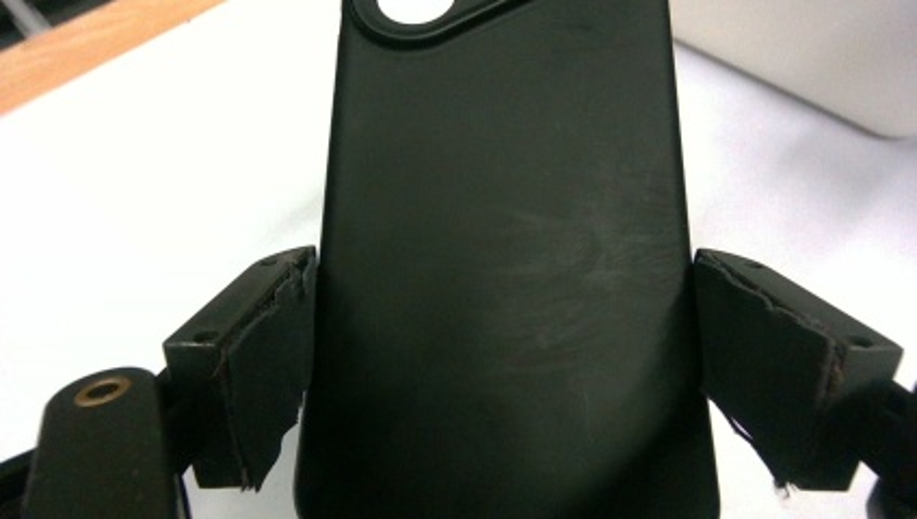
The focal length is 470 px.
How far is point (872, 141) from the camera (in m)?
0.238
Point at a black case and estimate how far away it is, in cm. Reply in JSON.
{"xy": [507, 405], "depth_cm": 9.1}
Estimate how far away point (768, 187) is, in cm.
22.5
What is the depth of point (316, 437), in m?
0.092
